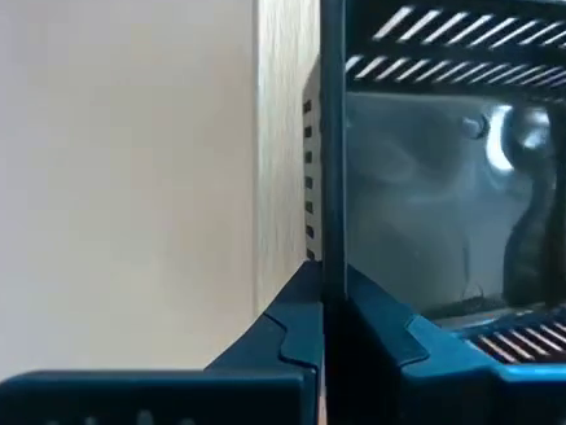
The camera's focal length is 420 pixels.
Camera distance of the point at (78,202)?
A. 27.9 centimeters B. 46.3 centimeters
A.
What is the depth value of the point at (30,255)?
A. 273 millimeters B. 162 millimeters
A.
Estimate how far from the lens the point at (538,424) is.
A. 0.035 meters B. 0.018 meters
A.
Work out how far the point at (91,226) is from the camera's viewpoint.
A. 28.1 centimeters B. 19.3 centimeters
A.
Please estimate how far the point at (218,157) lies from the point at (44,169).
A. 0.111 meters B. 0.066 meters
A.
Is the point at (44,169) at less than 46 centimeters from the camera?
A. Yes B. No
A.
